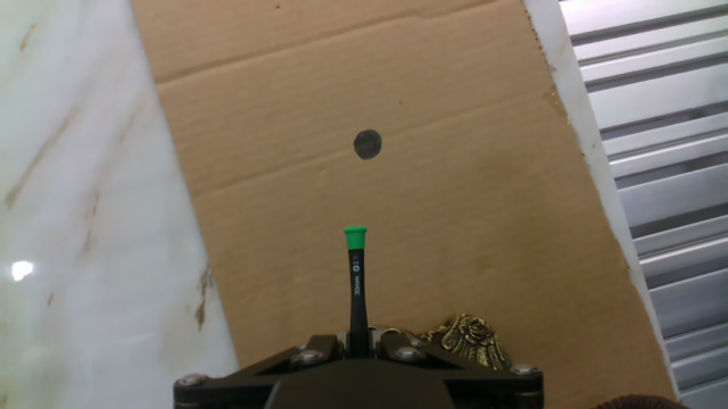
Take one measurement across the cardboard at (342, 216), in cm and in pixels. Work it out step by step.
Real span ~ 28.8 cm
Edges: (209, 256), (577, 146)
Span in pixels = sqrt((577 - 209)**2 + (256 - 146)**2) = 384 px
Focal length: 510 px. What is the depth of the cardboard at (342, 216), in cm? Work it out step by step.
Depth = focal length * real span / span in pixels = 510 * 28.8 / 384 = 38.2 cm
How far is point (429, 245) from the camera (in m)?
0.377
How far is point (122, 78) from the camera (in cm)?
37.9
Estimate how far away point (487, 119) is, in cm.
39.4
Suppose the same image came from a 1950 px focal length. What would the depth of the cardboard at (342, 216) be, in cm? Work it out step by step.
Depth = focal length * real span / span in pixels = 1950 * 28.8 / 384 = 146.2 cm
